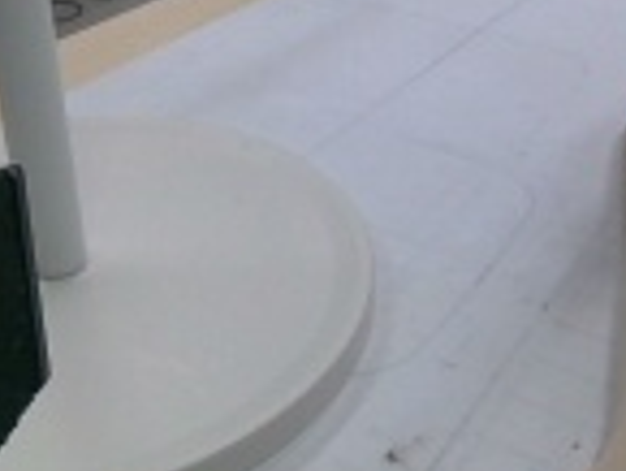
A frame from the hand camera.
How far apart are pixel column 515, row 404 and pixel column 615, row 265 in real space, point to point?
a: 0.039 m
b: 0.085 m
b: 0.085 m
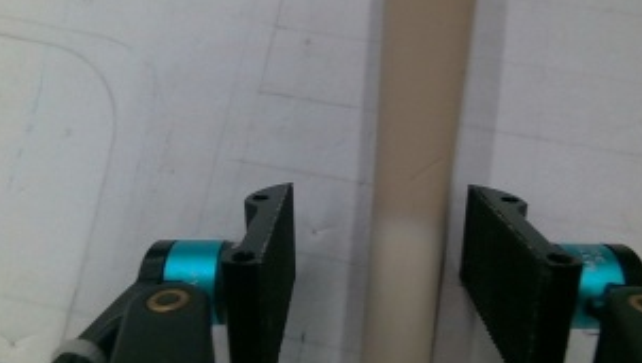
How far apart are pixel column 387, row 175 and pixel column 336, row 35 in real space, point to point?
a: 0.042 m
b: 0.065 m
a: 0.042 m
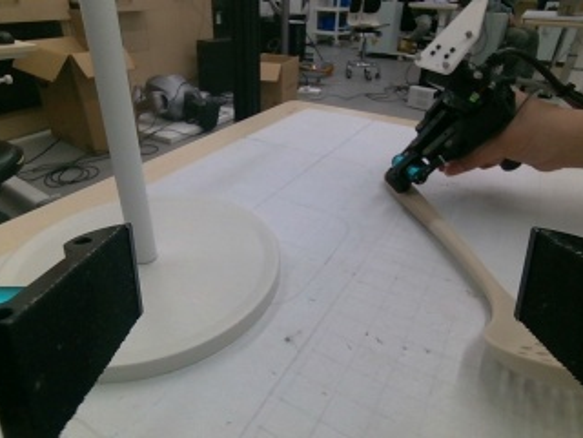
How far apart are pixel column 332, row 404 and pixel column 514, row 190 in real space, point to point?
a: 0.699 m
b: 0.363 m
b: 0.363 m
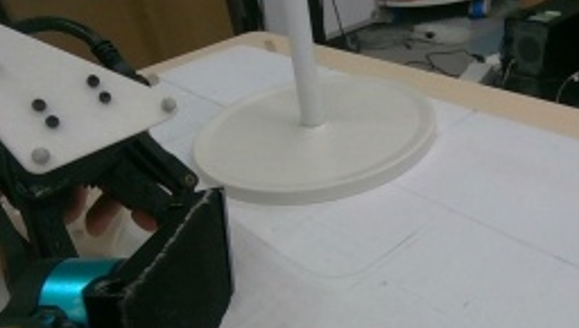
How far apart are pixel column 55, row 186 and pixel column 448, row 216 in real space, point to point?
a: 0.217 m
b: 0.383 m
a: 0.217 m
